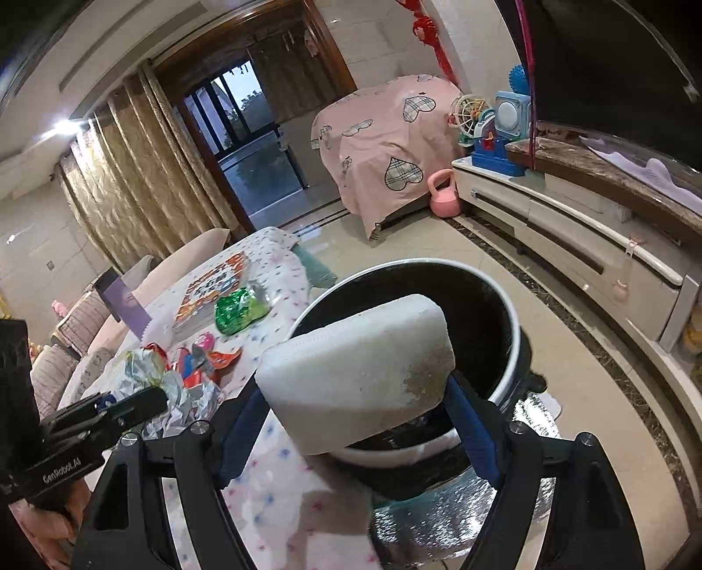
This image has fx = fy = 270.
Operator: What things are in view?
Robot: A black gripper, a white block, a round bin, a table with a spotted cloth and crumpled wrappers, a sofa, curtains, a TV cabinet, toys and a pink kettlebell.
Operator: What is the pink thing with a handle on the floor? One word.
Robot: Kettlebell
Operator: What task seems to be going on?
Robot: The gripper seems to be throwing a white block into a bin while clearing a table.
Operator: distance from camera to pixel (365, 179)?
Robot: Around 125.6 cm.
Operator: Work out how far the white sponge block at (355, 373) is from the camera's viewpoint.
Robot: Around 9.7 cm.
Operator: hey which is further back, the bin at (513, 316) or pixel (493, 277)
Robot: Pixel (493, 277).
